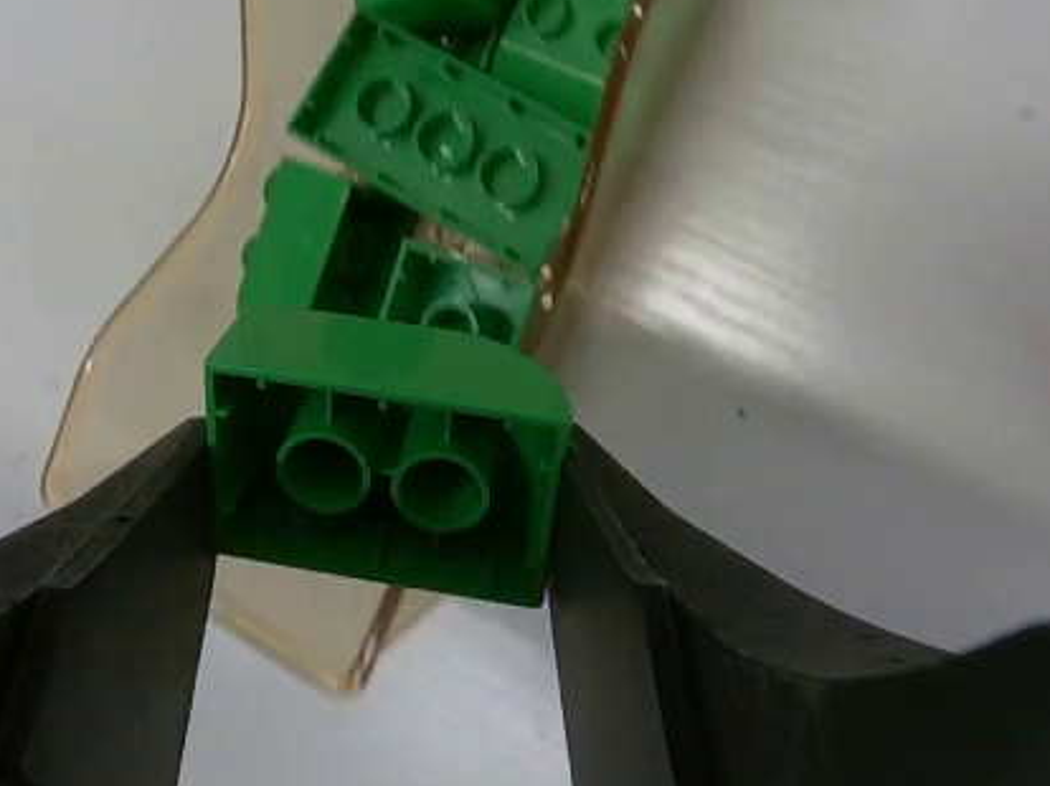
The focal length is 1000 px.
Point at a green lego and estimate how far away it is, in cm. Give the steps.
Position in the image: (384, 452)
Edges: (358, 575), (401, 325)
Size in the image = sqrt((401 - 358)^2 + (575 - 325)^2) = 254 px
Physical size ≈ 3.5 cm
Distance = focal length * physical size / size in the image = 1000 * 3.5 / 254 = 13.8 cm
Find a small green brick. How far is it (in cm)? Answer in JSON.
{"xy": [440, 287], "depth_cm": 21.4}
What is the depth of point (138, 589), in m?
0.098
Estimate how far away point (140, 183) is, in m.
0.271
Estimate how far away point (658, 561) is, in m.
0.090
